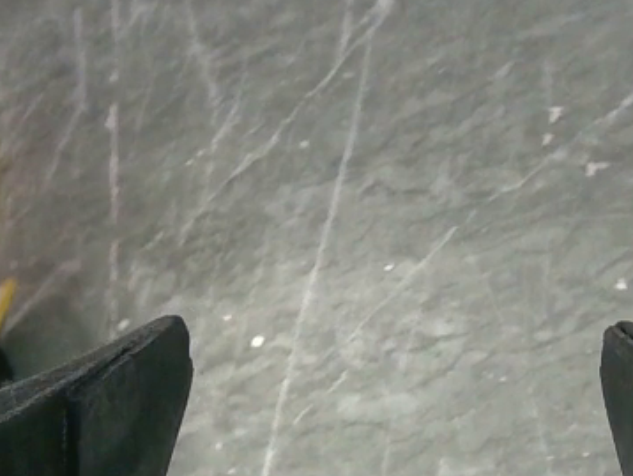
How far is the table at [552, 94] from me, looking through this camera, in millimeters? Close to 387 millimeters.
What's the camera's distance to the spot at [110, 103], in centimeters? 57 centimeters.
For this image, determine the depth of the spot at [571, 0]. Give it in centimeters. Depth: 40 centimeters.
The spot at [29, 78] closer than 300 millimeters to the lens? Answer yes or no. No.
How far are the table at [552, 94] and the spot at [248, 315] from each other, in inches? Around 9 inches, point to point.
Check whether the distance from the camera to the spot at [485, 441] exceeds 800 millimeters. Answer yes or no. No.
